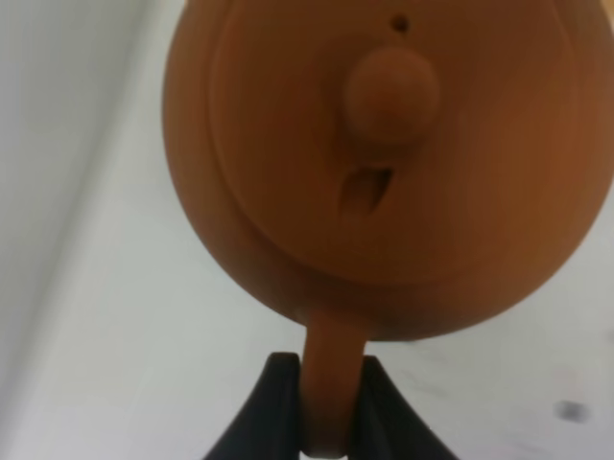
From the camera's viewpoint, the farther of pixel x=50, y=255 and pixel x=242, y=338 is pixel x=50, y=255.
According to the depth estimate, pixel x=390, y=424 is 8.1 cm from the camera.
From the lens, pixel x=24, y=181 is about 39.2 cm away.
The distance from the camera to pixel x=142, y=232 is 35.9 cm.
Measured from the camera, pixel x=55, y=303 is 40.6 cm away.
